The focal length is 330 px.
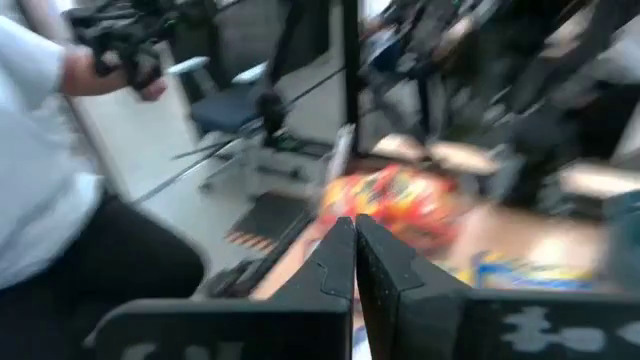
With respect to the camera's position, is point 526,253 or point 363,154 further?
point 363,154

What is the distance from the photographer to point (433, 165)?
70.5 centimetres

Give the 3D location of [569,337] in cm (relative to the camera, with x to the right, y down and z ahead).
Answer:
(2.9, 1.8, 3.7)

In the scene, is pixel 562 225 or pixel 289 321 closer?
pixel 289 321

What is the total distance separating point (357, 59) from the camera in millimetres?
655

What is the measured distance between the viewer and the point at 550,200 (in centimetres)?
59.0

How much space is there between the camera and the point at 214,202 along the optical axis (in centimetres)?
215.8

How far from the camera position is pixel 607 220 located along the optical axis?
1.841 feet

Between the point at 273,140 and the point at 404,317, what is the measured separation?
0.87 metres

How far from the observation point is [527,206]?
60.9 cm

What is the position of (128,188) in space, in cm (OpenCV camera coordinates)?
(-142.2, 5.3, 241.2)

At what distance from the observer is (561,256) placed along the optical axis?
0.52 metres

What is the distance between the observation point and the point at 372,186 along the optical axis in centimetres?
57.2

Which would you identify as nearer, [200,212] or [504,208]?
[504,208]

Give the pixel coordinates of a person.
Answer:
(61, 201)

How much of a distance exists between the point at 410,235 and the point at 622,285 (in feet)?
0.96

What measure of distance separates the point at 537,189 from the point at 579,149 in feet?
0.33

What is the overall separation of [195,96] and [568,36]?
8.324 ft
